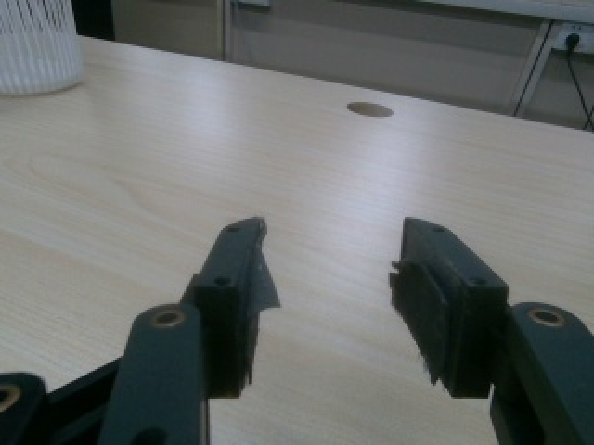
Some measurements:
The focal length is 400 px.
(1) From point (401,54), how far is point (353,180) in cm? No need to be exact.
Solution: Approx. 137 cm
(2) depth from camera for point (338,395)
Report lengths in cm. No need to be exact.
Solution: Approx. 15 cm
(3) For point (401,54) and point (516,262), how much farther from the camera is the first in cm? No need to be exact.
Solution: Approx. 125 cm
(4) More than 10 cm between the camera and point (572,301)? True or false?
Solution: True
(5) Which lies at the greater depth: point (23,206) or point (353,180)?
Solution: Point (353,180)
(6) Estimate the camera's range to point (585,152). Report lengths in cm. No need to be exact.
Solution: Approx. 40 cm
